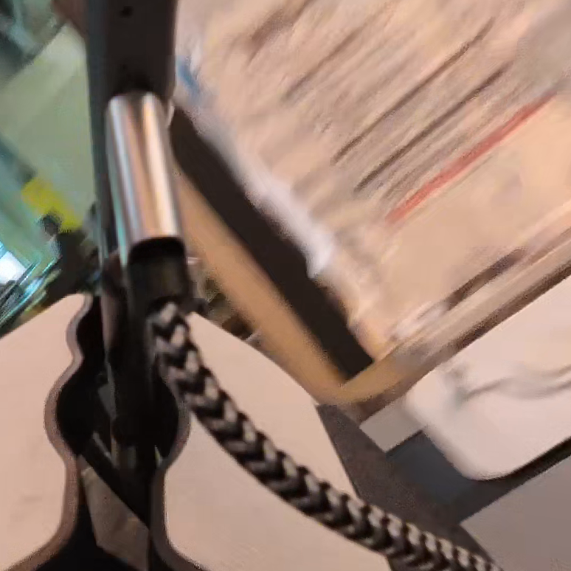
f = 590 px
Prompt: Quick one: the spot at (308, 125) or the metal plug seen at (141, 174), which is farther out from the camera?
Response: the spot at (308, 125)

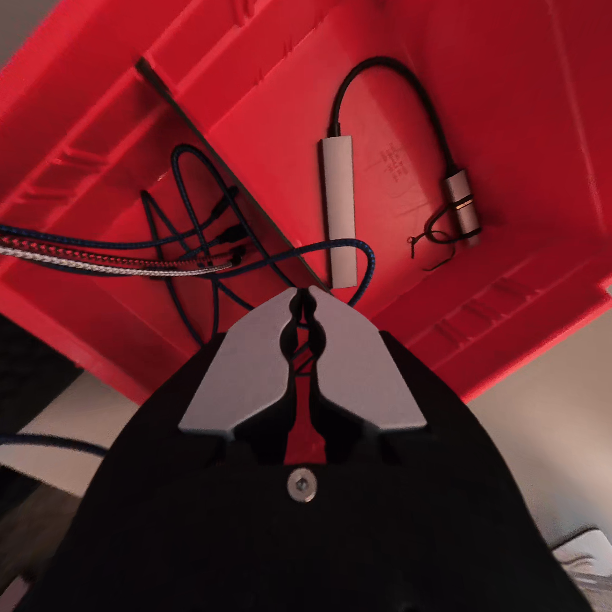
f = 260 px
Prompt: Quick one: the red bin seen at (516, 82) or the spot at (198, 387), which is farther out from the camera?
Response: the red bin seen at (516, 82)

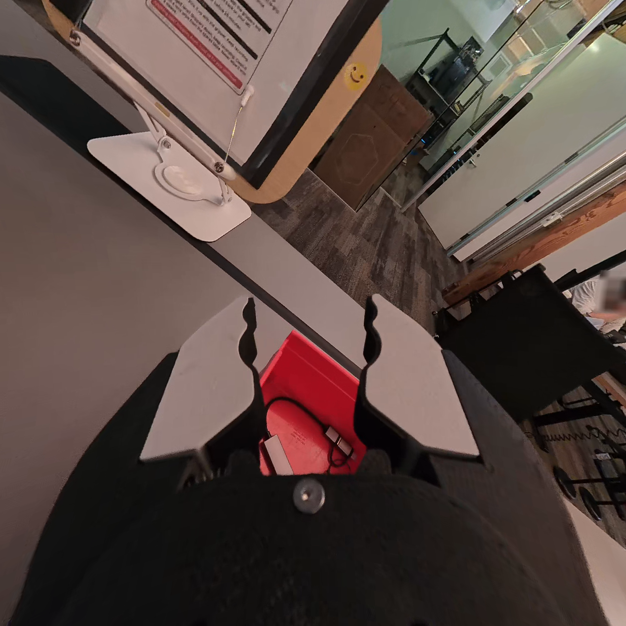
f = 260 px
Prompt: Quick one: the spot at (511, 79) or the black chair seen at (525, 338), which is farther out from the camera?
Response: the spot at (511, 79)

